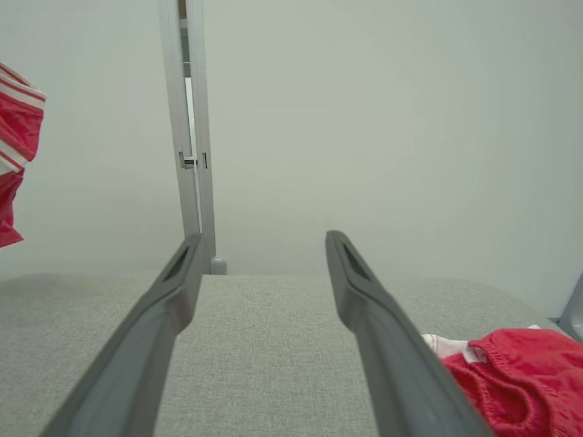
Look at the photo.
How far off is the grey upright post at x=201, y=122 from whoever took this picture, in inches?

24.4 inches

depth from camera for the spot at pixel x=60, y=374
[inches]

9.9 inches

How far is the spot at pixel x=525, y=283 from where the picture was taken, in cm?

80.0 centimeters

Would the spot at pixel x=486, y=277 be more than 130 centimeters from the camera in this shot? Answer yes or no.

No

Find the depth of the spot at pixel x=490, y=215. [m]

0.729 meters

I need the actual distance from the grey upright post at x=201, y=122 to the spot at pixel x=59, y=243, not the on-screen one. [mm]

485 millimeters

